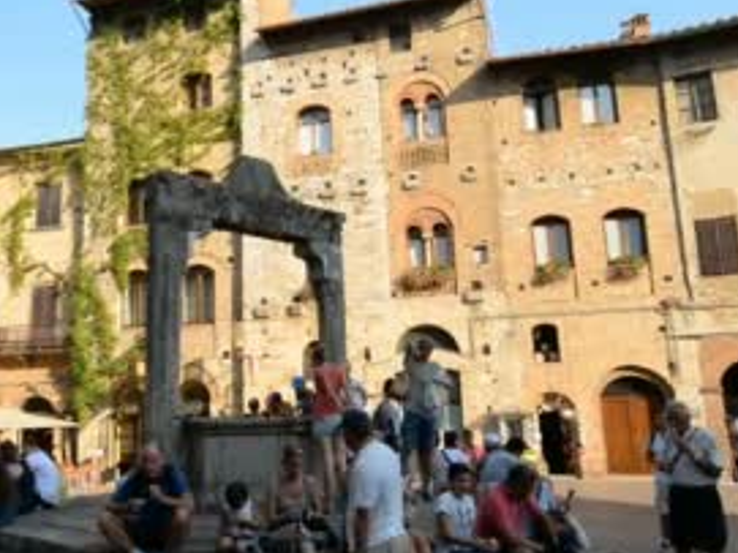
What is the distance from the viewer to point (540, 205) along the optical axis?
23287 millimetres

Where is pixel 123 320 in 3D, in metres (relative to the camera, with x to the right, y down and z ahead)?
(-7.89, 1.39, 25.15)

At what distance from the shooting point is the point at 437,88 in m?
24.4

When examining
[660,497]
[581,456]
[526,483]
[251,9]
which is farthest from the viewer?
[251,9]

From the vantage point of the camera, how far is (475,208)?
2347 centimetres

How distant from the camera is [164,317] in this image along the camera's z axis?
896cm

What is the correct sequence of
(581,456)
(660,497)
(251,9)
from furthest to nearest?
(251,9) > (581,456) > (660,497)

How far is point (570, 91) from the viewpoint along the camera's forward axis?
23.7 meters

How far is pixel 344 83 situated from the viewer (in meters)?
25.1

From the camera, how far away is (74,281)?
25343 millimetres

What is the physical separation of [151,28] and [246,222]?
1932 cm

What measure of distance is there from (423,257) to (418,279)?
0.76 m

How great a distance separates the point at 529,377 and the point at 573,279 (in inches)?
114

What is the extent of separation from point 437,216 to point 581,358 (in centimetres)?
547

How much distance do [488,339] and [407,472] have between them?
38.5 ft

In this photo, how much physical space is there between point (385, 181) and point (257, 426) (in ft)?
53.9

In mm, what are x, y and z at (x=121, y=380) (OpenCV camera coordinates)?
(-7735, 3216, 24417)

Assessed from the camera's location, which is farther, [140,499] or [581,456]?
[581,456]

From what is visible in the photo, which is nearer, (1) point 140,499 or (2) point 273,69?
(1) point 140,499

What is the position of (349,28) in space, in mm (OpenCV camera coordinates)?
(-670, -7796, 25399)

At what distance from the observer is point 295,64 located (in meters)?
25.5

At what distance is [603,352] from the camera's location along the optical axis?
875 inches

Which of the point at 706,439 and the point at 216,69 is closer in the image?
the point at 706,439
